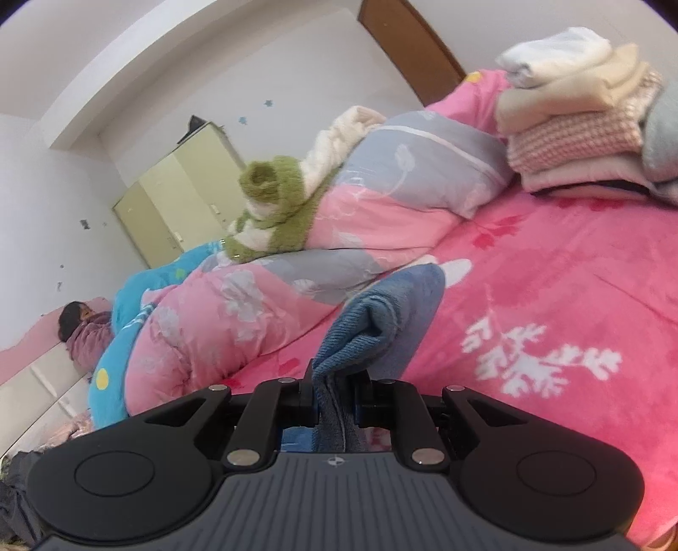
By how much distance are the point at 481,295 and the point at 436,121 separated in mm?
398

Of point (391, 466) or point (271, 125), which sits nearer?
point (391, 466)

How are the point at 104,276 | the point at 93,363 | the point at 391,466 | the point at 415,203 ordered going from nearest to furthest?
the point at 391,466
the point at 415,203
the point at 93,363
the point at 104,276

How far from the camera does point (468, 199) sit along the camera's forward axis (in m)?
0.570

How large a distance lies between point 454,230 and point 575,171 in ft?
0.960

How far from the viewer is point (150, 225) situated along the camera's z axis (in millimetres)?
2102

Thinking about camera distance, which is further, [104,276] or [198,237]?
[198,237]

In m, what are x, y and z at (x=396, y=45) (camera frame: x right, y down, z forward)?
(0.501, -2.034, 2.017)

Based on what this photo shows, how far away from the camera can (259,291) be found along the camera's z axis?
1.987ft

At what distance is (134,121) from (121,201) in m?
0.931

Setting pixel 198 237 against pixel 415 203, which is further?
pixel 198 237

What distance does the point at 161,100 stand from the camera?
2.219 metres

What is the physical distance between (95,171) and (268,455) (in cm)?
303.9

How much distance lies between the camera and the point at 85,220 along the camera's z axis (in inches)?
67.03

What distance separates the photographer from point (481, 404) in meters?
0.081

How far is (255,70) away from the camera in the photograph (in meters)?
2.260

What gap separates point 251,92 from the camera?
232.0 centimetres

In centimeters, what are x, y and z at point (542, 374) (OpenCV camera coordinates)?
(15.7, 6.4, 19.8)

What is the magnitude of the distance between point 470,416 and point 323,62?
302.8cm

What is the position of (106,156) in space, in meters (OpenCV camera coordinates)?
(-2.226, -1.298, 2.279)

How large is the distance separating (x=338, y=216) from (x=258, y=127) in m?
2.327

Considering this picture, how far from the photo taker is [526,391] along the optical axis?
0.197m

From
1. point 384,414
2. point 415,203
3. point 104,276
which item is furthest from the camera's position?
point 104,276
